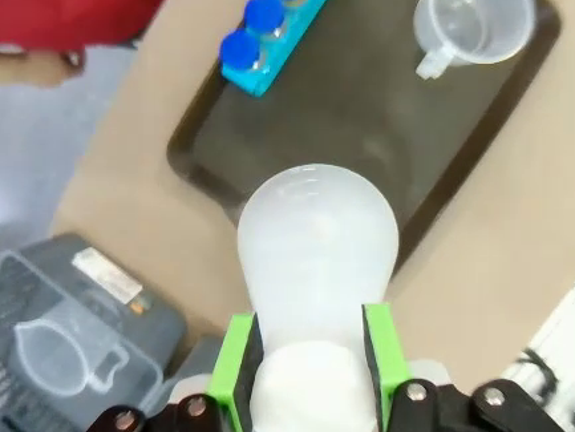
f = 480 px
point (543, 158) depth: 50 centimeters.
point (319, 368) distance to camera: 12 centimeters.
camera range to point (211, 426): 9 centimeters.
